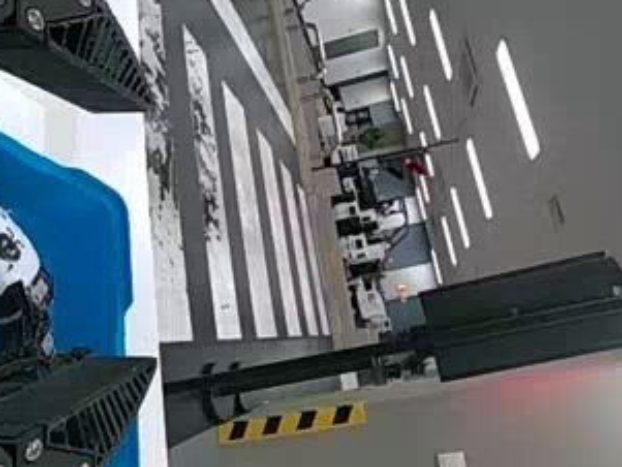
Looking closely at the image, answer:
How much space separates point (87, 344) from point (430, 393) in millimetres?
2100

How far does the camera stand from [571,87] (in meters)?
3.490

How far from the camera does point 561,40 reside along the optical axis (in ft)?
11.465

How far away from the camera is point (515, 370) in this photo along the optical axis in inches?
89.92

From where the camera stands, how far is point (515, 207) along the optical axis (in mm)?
5354

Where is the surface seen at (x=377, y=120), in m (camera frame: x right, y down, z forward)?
(1.187, -2.027, 8.046)

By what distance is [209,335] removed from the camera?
2.587 metres

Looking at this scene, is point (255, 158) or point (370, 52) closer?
point (255, 158)

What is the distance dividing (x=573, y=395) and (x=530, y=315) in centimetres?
88.6

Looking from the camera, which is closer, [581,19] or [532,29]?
[581,19]

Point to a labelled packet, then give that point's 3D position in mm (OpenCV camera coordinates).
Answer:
[1,251], at (-229, 13, 332)

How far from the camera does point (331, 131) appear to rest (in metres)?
8.064

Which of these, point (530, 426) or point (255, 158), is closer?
point (530, 426)

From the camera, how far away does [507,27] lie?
4.480 meters

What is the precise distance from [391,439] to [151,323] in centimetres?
194.1

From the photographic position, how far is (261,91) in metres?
5.500

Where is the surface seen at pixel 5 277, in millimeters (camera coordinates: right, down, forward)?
(-226, 33, 333)

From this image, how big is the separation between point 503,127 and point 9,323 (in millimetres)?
5602
